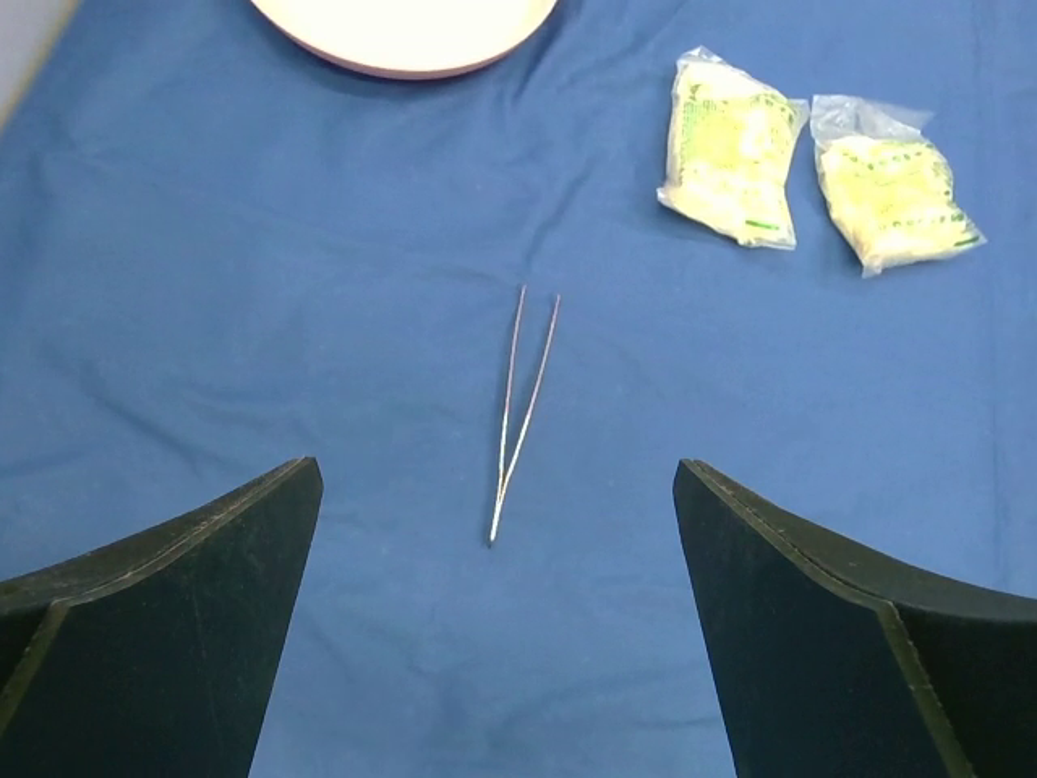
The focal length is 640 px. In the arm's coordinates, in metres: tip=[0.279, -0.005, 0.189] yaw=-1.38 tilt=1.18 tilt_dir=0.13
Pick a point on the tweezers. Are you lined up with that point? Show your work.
Tweezers: pixel (503, 470)
Where the gripper would land if lowered straight down: (455, 537)
Gap right in the image ≈ 0.024 m
Gap up in the image ≈ 0.033 m
Image right, in the arm's axes = (cos(yaw), sin(yaw)) = (cos(-1.38), sin(-1.38)) = (0.190, -0.982)
Image up, in the arm's axes = (-sin(yaw), cos(yaw)) = (0.982, 0.190)
Move = gap right × image right + gap up × image up = 0.024 × (0.190, -0.982) + 0.033 × (0.982, 0.190) = (0.037, -0.017) m
Target = tip + move = (0.279, -0.005) + (0.037, -0.017) = (0.316, -0.022) m
Distance to move = √(0.037² + (-0.017)²) = 0.041 m
Lined up (within 0.02 m)? 0.041 ≥ 0.02, so no
